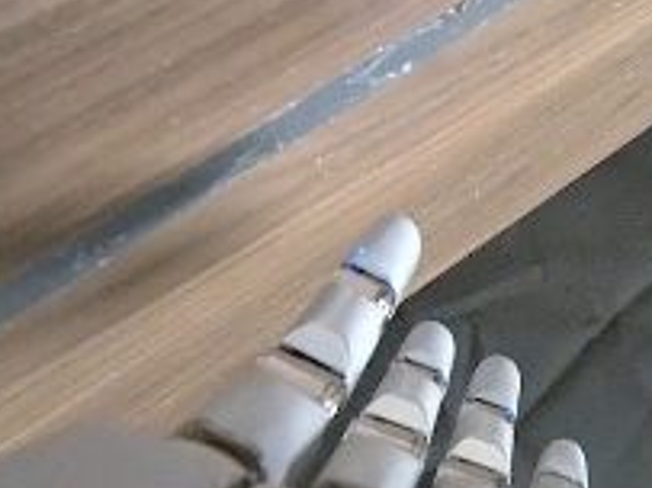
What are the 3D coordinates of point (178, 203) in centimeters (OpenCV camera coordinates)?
(-3.6, -0.8, 21.7)

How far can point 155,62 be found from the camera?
0.169m

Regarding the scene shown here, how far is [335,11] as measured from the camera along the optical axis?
18.6cm

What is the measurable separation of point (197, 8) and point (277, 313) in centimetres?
19.3

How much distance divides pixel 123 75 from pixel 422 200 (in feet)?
0.597

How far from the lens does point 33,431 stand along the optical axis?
11.47 inches

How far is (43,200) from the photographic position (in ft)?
0.611

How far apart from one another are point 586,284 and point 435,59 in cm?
28.8

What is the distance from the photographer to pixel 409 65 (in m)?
0.226

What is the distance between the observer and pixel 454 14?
21.5 cm

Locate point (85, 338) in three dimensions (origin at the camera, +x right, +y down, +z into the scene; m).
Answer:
(-0.070, 0.029, 0.253)

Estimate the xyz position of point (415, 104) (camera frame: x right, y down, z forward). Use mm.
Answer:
(32, -43, 249)

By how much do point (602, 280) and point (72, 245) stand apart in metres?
0.361

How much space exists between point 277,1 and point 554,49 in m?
0.141

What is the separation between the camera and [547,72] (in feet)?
0.953

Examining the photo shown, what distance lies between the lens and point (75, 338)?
0.814 ft

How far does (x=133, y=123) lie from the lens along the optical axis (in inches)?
7.14
